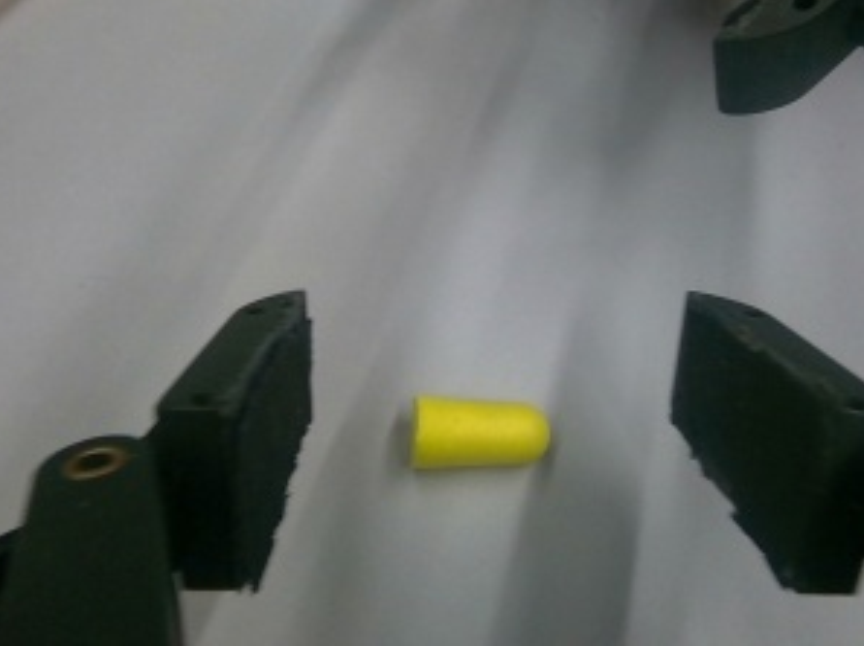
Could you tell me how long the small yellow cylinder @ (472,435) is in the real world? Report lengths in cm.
I'd put the small yellow cylinder @ (472,435) at 2.3 cm.

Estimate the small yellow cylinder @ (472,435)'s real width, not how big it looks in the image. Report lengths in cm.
Around 1.0 cm across.

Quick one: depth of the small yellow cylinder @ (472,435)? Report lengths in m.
The small yellow cylinder @ (472,435) sits about 0.105 m away.

